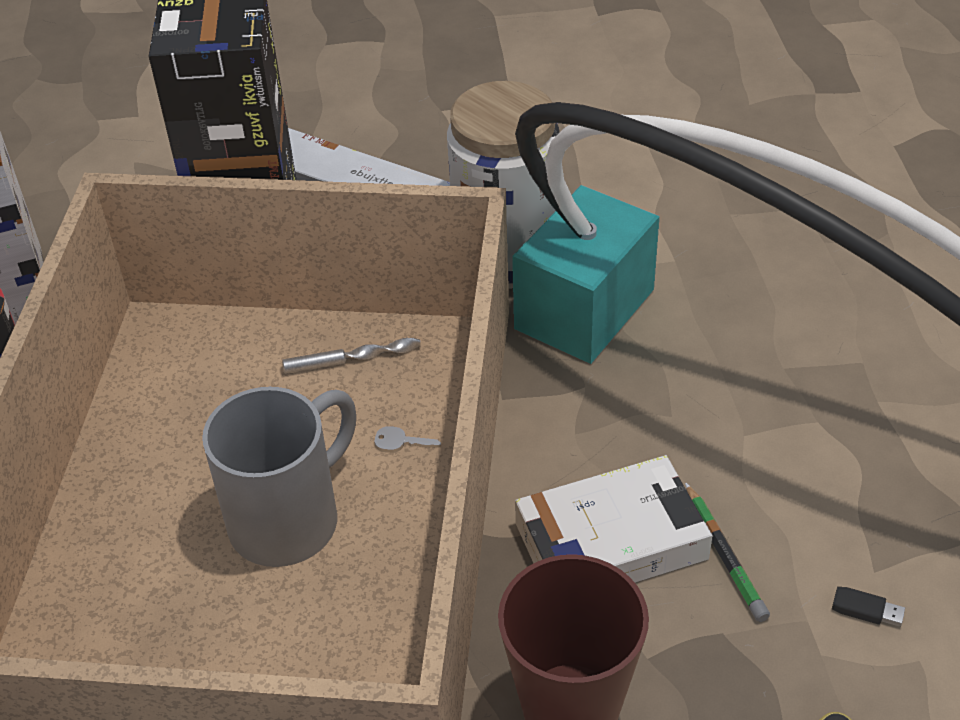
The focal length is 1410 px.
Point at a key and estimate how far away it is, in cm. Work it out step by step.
Location: (399, 439)
Endpoints: (375, 439), (436, 439)
Size in pixels = 436 - 375 = 61 px
Real size: about 4.2 cm
Distance = focal length * real size / size in pixels = 1410 * 4.2 / 61 = 97.1 cm
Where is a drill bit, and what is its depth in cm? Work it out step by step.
Location: (342, 355)
Endpoints: (283, 366), (420, 342)
Size in pixels = sqrt((420 - 283)^2 + (366 - 342)^2) = 139 px
Real size: about 10.0 cm
Distance = focal length * real size / size in pixels = 1410 * 10.0 / 139 = 101.4 cm
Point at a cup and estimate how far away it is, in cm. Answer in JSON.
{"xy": [572, 637], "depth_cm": 83.2}
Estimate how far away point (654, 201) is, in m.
1.14
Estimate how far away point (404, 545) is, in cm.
91.4
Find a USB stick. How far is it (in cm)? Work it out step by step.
Location: (867, 607)
Endpoints: (834, 597), (902, 617)
Size in pixels = sqrt((902 - 834)^2 + (617 - 597)^2) = 71 px
Real size: about 4.2 cm
Distance = focal length * real size / size in pixels = 1410 * 4.2 / 71 = 83.4 cm
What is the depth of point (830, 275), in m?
1.08
